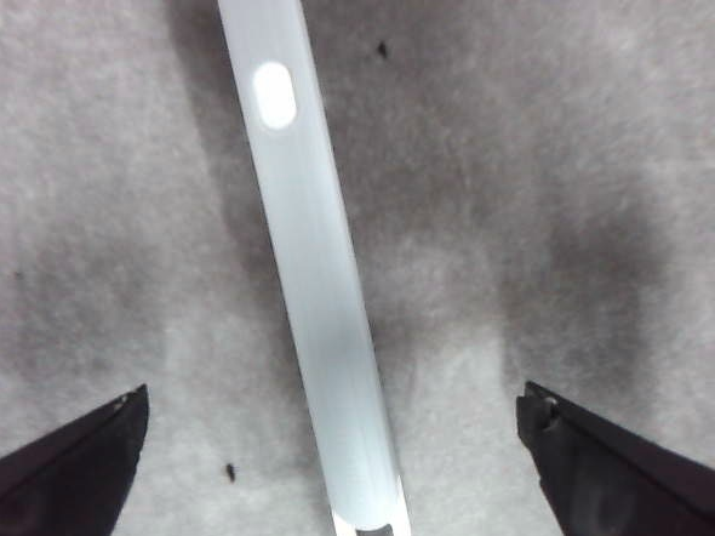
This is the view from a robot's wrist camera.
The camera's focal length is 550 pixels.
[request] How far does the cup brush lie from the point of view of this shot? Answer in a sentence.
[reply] In camera coordinates, the cup brush has a depth of 13.3 cm.
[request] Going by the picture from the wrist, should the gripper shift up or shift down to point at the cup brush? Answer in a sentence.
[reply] Judging by the wrist camera, the tool tip reaches alignment with the cup brush by moving up.
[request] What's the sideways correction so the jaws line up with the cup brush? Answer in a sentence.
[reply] For the fingers to line up with the cup brush, the hand should shift 0.4 cm to the left.
